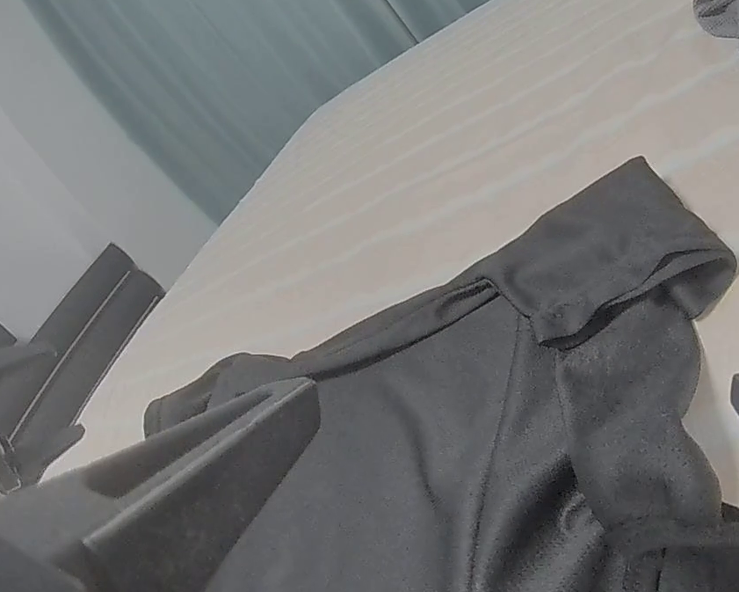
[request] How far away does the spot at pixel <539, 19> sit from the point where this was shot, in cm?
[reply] The depth is 55.5 cm.
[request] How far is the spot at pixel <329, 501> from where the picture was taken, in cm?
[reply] 25.5 cm, roughly.
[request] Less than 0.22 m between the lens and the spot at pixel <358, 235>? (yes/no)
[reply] No
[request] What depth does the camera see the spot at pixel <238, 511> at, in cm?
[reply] The camera is 8.2 cm from the spot at pixel <238, 511>.
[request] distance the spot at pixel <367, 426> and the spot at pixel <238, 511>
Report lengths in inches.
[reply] About 7.6 in apart.
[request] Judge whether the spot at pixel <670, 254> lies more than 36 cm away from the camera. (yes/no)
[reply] No
